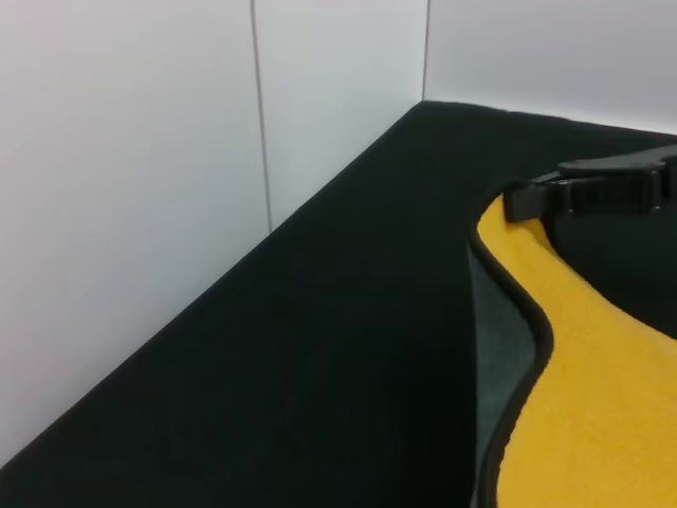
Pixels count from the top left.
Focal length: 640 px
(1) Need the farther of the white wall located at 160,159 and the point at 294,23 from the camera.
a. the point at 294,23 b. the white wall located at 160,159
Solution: a.
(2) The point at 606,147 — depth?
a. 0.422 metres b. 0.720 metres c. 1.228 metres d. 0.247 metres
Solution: b.
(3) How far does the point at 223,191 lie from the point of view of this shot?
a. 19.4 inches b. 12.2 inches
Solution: a.
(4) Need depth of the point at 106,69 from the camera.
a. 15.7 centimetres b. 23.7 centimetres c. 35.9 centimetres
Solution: c.
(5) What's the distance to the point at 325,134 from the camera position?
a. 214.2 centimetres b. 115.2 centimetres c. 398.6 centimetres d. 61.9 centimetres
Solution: d.
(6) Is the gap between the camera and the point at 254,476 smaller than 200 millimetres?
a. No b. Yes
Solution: a.
